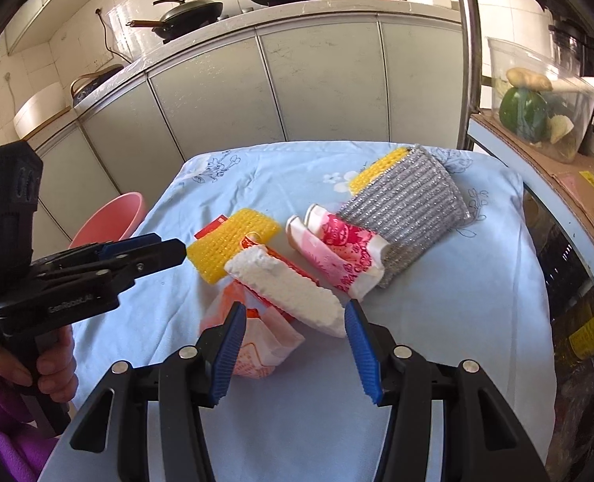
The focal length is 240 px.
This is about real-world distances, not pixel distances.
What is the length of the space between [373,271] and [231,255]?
0.109m

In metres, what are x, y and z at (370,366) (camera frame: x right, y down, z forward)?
(0.026, 0.044, 0.075)

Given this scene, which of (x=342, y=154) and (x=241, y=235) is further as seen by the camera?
(x=342, y=154)

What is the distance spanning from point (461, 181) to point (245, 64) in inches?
27.98

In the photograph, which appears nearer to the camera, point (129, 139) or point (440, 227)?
point (440, 227)

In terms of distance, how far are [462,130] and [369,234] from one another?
1.283ft

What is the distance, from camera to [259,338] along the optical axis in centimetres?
13.5

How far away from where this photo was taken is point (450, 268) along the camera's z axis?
0.181 meters

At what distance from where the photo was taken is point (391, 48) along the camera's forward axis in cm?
57.5

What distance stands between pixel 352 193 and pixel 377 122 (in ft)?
2.258

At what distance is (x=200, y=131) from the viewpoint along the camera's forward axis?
759 millimetres

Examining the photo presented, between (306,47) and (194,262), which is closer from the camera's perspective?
(194,262)

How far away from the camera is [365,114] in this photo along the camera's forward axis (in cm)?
76.4

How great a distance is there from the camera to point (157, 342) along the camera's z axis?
0.609 feet

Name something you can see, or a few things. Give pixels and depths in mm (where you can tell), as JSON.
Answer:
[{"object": "orange wrapper", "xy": [254, 345], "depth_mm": 134}, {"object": "pink patterned paper bag", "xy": [341, 252]}]

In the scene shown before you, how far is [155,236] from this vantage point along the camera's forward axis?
188mm

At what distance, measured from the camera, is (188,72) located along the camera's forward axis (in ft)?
1.944

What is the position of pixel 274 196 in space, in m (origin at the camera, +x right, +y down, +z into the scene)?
(-0.028, -0.055, 0.295)
